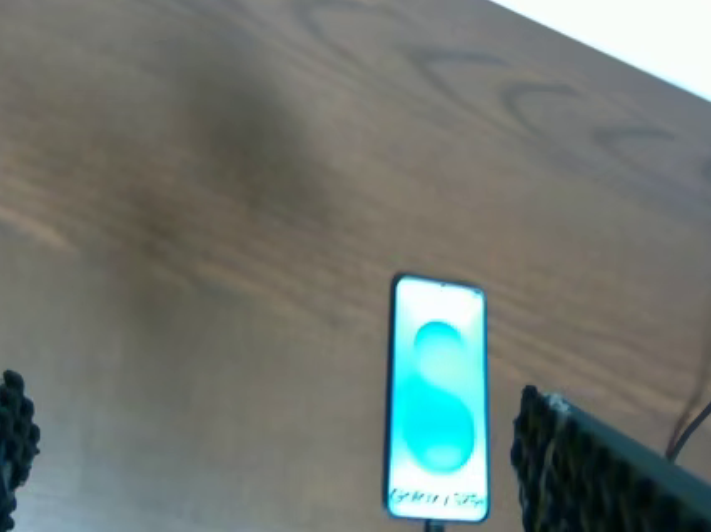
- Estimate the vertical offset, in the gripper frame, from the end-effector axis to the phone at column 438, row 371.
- Down 180 mm.
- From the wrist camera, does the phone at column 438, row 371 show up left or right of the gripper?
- Right.
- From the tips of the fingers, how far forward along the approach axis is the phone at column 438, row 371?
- 225 mm.
